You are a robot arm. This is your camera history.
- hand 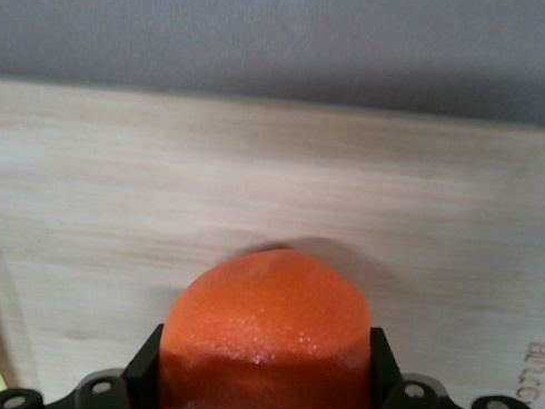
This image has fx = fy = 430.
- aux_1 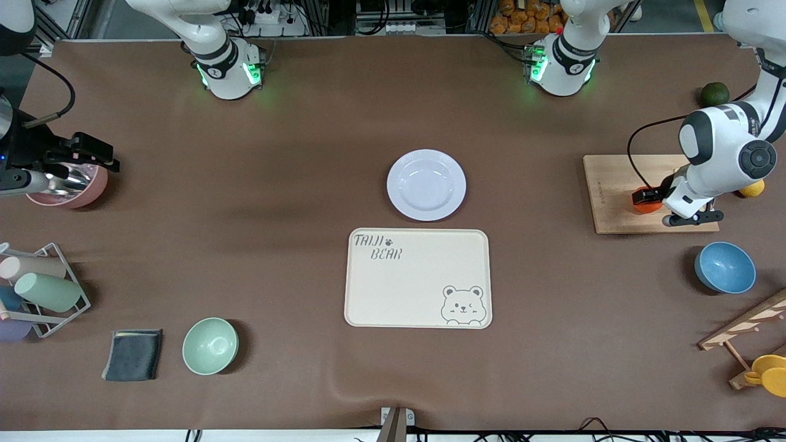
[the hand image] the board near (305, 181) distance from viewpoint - 16.0 centimeters.
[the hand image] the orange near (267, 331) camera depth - 12.7 centimeters.
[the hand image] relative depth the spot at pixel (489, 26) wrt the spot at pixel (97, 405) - 3.6 centimeters.
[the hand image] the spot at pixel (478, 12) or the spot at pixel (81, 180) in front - The spot at pixel (478, 12).
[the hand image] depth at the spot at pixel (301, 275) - 14.1 centimeters.
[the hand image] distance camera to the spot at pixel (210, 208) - 16.8 centimeters.
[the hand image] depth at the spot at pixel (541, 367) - 17.4 centimeters.
